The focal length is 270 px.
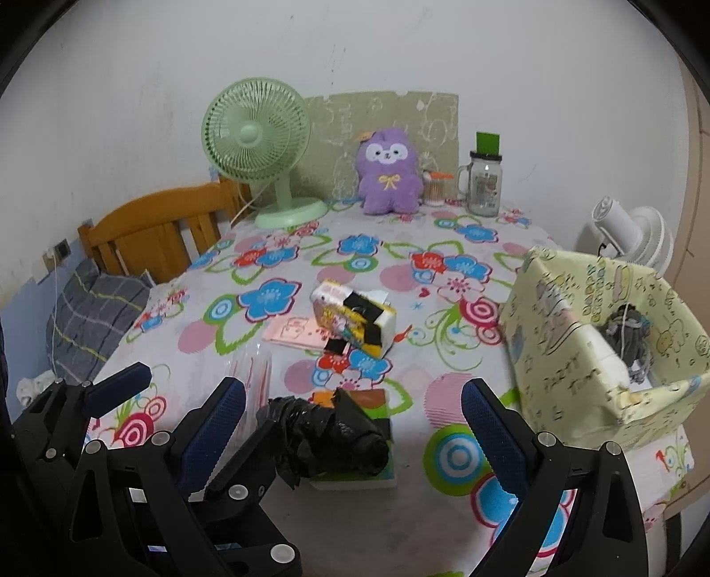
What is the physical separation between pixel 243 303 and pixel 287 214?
0.295 m

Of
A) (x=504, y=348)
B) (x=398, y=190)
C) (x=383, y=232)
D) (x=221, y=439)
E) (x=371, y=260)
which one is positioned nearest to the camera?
(x=221, y=439)

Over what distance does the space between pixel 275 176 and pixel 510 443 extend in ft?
1.767

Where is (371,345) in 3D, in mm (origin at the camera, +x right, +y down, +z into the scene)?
(16, 35, 234)

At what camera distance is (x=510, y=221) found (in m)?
0.500

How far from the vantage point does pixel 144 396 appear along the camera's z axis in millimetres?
217

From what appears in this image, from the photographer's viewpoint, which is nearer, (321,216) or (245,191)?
(321,216)

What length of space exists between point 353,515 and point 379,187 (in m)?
0.541

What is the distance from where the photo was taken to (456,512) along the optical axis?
129 millimetres

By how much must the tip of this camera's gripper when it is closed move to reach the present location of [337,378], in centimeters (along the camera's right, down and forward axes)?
(-1.5, 2.8, 10.2)

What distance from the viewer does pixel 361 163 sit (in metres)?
0.544

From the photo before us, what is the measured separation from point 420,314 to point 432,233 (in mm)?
230

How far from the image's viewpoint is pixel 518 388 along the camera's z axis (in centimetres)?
19.1

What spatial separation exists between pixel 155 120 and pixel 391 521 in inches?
40.29

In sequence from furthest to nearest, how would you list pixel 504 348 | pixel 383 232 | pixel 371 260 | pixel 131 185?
pixel 131 185 > pixel 383 232 > pixel 371 260 > pixel 504 348

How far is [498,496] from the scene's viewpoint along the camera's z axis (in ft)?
0.427

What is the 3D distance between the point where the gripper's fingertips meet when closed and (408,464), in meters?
0.090

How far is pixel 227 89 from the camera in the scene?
341 mm

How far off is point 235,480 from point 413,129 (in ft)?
2.313

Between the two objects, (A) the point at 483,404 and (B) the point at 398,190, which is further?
(B) the point at 398,190

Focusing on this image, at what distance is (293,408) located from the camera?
0.138 m

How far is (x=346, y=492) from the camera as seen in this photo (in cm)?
15.1

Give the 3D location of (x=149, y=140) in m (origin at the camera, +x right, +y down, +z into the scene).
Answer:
(-0.642, -0.518, 0.568)

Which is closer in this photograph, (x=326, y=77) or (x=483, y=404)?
(x=483, y=404)

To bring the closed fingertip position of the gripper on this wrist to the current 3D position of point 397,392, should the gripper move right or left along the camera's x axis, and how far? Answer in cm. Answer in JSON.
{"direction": "right", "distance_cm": 3.6}

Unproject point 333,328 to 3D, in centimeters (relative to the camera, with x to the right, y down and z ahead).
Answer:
(-1.8, 2.2, 25.2)

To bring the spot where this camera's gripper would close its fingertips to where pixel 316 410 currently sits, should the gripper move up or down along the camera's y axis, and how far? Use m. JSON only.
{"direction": "down", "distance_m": 0.019}
